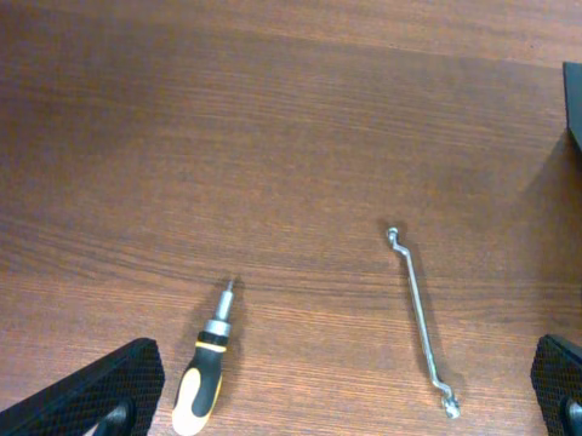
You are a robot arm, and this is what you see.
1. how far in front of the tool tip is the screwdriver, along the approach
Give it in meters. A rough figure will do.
0.14 m
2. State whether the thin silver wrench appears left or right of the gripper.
right
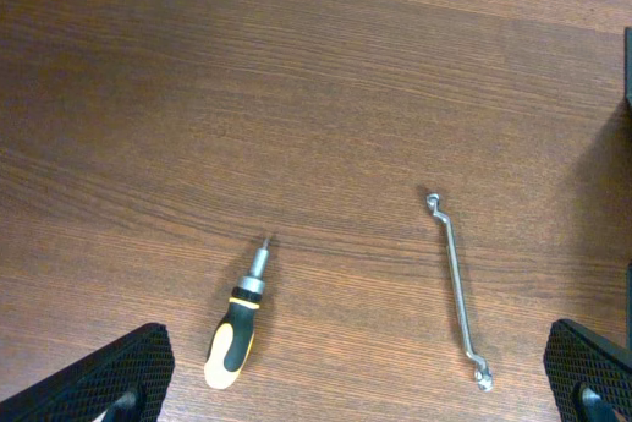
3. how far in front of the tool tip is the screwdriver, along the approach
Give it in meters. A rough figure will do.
0.15 m
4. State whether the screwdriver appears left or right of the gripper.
left
